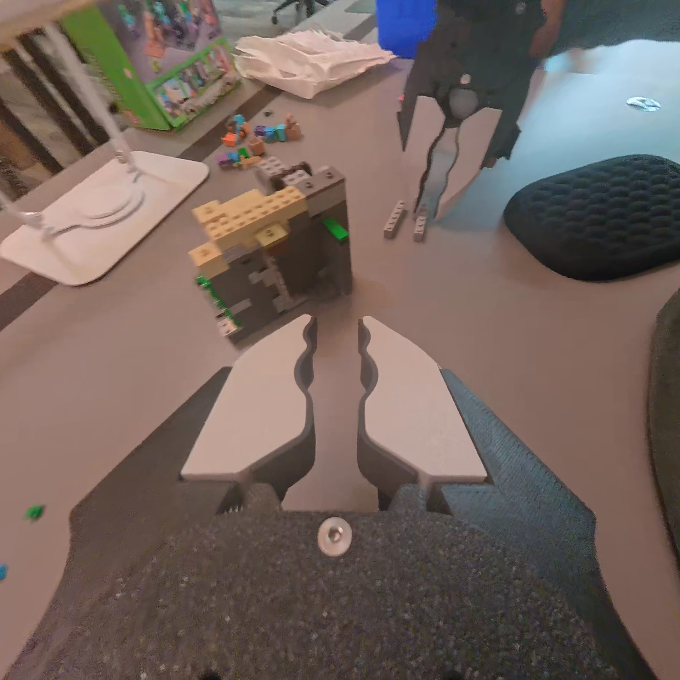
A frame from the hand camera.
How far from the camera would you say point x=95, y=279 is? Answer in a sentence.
The camera's distance to point x=95, y=279 comes out to 30.1 cm.
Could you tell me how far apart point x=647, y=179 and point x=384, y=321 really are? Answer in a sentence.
Measured point to point, point x=647, y=179 and point x=384, y=321 are 29.2 cm apart.
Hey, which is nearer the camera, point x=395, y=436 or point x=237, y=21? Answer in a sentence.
In the comparison between point x=395, y=436 and point x=237, y=21, the closer to the camera is point x=395, y=436.
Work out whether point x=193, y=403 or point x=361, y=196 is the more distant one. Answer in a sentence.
As for point x=193, y=403 and point x=361, y=196, the farther away is point x=361, y=196.
